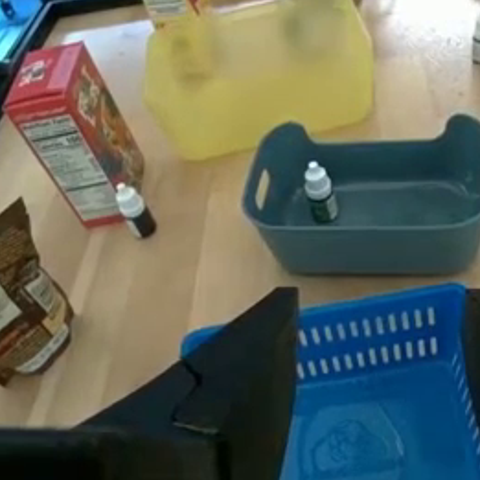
the red carton @ 57,109 real width: 2.8 in
the red carton @ 57,109 / the blue tray @ 385,469 distance: 11.9 in
the red carton @ 57,109 camera range: 15.4 in
approx. length of the red carton @ 57,109: 5.3 in
